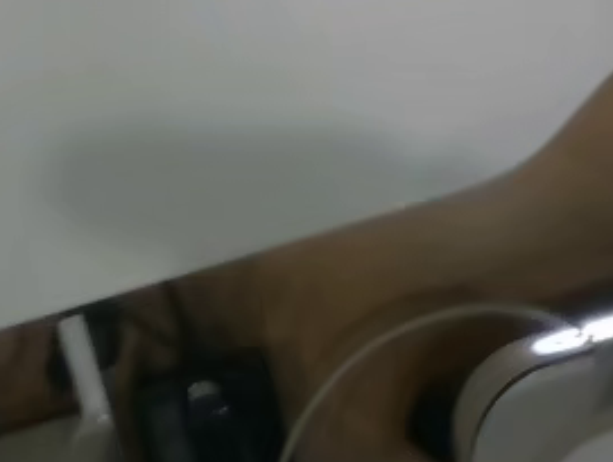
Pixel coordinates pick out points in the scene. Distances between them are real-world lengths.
straight-line distance the spot at x=7, y=87 to the spot at x=197, y=82: 57 mm
estimated depth of the spot at x=197, y=82: 414 mm
distance from camera to the spot at x=598, y=429: 773 mm
